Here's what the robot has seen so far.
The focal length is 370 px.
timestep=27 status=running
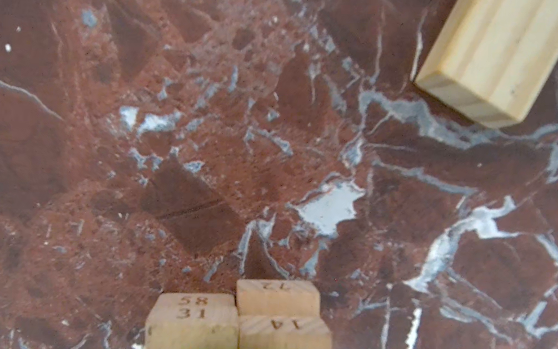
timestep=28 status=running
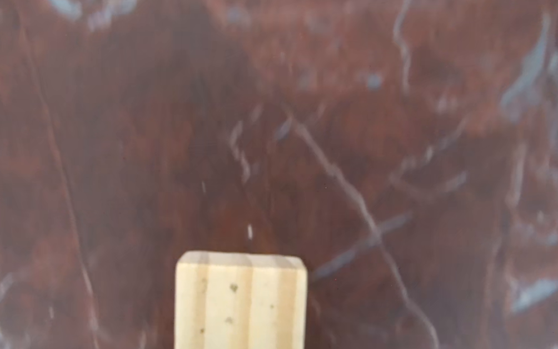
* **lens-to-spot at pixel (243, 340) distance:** 0.077 metres.
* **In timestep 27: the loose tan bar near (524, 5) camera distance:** 0.122 metres.
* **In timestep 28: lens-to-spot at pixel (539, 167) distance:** 0.100 metres.
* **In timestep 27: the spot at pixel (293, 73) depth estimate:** 0.127 metres.
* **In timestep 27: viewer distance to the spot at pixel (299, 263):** 0.126 metres.
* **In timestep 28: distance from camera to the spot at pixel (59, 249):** 0.091 metres.
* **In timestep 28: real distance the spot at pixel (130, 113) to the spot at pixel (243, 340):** 0.059 metres.
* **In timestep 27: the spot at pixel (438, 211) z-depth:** 0.133 metres.
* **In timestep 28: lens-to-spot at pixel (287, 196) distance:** 0.096 metres.
